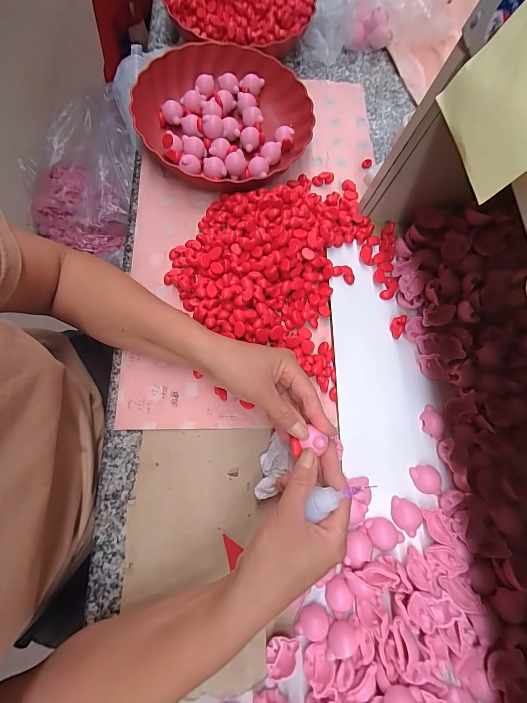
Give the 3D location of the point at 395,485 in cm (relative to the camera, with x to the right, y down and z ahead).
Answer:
(14.0, 14.3, 35.0)

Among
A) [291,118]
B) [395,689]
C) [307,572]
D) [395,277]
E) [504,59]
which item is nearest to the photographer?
[504,59]

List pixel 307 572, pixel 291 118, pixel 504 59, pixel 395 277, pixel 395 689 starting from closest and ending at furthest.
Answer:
pixel 504 59
pixel 307 572
pixel 395 689
pixel 395 277
pixel 291 118

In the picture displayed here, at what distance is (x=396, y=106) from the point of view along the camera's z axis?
49.6 centimetres

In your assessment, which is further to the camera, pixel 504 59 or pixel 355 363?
pixel 355 363

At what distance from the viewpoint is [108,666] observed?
238 mm

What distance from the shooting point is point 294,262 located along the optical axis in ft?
1.178

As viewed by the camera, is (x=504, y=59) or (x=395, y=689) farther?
(x=395, y=689)

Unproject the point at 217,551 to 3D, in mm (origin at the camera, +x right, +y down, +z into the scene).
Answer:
(-47, 199, 317)

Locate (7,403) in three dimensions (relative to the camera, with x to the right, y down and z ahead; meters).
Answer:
(-0.187, 0.037, 0.215)

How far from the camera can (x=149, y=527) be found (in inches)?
12.48

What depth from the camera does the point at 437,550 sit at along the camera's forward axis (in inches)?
12.65

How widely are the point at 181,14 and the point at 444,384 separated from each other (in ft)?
2.207

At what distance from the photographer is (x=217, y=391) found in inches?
13.66

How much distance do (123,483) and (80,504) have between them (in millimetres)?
45

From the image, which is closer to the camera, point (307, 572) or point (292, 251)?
point (307, 572)

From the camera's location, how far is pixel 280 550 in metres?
0.241

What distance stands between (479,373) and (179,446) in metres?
0.343

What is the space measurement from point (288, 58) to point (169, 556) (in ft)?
2.429

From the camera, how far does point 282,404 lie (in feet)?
0.930

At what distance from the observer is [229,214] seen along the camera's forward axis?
1.283 feet

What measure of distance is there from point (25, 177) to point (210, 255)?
4.240ft

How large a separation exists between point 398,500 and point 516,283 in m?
0.270
